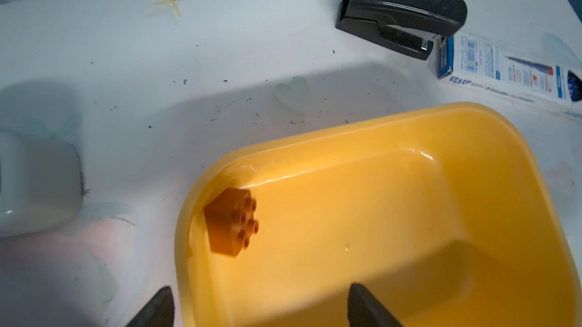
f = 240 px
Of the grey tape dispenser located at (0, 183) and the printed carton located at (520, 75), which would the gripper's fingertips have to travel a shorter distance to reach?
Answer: the grey tape dispenser
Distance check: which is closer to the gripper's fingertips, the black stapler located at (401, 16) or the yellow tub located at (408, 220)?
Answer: the yellow tub
